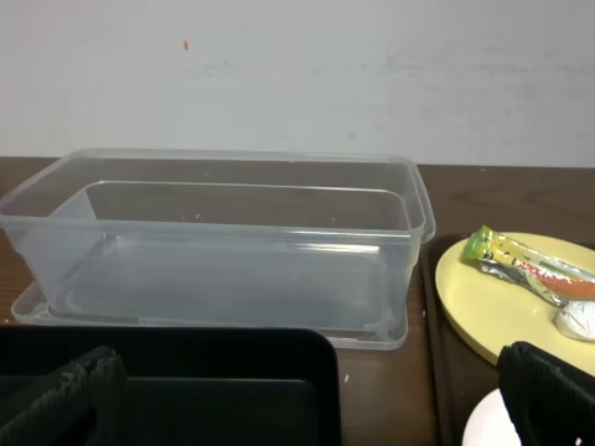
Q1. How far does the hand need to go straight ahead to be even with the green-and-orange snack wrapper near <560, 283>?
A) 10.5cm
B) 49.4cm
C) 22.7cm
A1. C)

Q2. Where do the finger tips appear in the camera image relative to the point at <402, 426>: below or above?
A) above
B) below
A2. A)

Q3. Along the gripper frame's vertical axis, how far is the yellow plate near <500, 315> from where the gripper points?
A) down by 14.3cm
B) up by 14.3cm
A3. A)

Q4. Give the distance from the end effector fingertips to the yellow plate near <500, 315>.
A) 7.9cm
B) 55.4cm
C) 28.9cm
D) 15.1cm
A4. C)

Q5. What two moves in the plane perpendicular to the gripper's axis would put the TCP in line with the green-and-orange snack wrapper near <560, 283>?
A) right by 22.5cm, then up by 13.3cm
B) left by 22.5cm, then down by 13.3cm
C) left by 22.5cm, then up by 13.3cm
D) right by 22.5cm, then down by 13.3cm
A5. D)

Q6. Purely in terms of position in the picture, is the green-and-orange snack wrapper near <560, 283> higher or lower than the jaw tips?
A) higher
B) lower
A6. A)

